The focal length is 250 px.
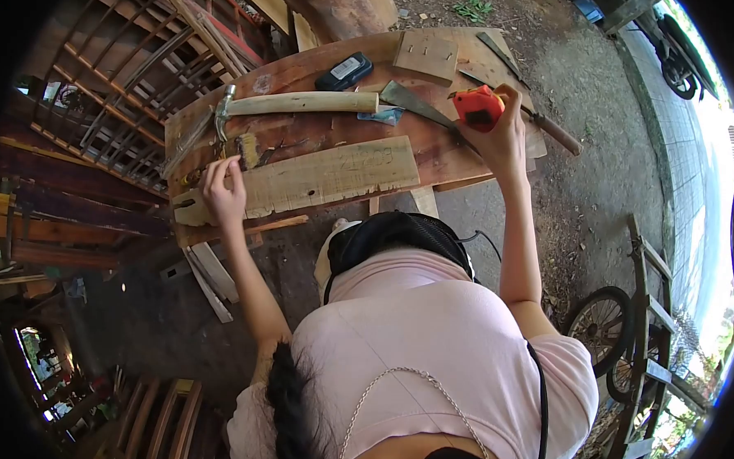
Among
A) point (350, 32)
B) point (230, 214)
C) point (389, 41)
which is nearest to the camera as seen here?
point (230, 214)

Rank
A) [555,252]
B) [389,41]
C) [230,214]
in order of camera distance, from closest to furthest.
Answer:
1. [230,214]
2. [389,41]
3. [555,252]

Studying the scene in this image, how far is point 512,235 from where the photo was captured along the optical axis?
1.002 ft

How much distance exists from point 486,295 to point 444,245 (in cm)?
19.5

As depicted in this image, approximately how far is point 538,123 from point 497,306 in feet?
1.291

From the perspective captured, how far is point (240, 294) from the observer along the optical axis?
376mm

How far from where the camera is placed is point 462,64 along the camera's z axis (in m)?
0.385

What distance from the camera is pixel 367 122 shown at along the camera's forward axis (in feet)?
1.319

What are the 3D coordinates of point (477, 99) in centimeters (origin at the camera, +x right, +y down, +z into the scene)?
(14.0, -16.6, 26.7)

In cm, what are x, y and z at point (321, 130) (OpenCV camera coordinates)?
(-7.9, -17.2, 40.8)

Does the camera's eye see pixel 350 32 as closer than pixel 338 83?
No

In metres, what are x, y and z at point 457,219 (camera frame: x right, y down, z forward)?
(0.481, -0.054, 1.283)

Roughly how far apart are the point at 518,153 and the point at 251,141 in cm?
42.9

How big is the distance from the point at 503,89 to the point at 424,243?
27.4 centimetres

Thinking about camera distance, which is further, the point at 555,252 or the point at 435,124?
the point at 555,252

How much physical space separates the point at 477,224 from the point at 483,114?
112.8 cm

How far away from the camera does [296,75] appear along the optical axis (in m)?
0.401

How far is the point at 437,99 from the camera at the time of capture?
1.299 ft

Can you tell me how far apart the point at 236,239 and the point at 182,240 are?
226mm

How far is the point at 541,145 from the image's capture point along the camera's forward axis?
15.29 inches

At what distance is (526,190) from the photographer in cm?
27.6

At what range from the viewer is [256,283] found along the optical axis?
37.1 centimetres

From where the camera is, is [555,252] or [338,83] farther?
[555,252]
